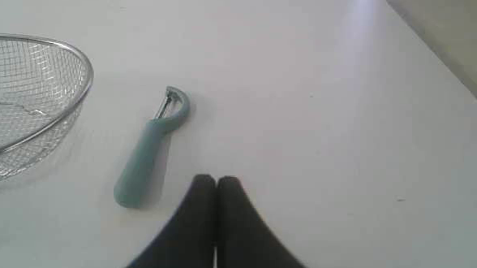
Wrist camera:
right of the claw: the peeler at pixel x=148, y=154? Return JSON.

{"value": false}

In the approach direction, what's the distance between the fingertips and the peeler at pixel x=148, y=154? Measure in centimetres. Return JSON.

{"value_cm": 21.4}

